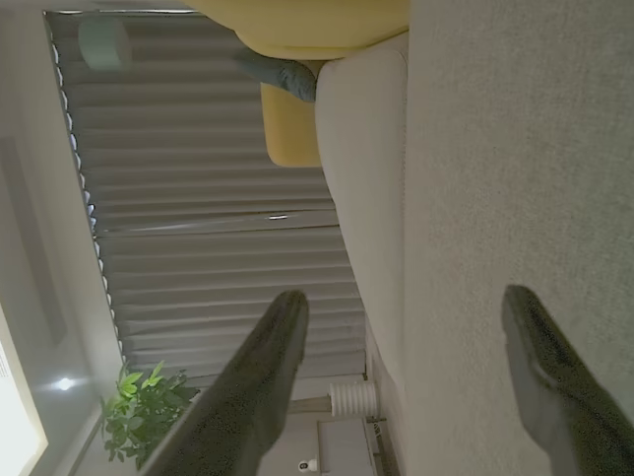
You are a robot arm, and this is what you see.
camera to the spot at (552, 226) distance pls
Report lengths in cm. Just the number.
15.7
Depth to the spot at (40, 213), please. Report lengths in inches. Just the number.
149.8
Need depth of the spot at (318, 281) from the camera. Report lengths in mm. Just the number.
4186
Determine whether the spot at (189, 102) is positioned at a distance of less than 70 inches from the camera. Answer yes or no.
no
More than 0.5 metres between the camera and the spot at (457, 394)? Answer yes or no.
no
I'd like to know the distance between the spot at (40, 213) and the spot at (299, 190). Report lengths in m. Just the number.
1.834
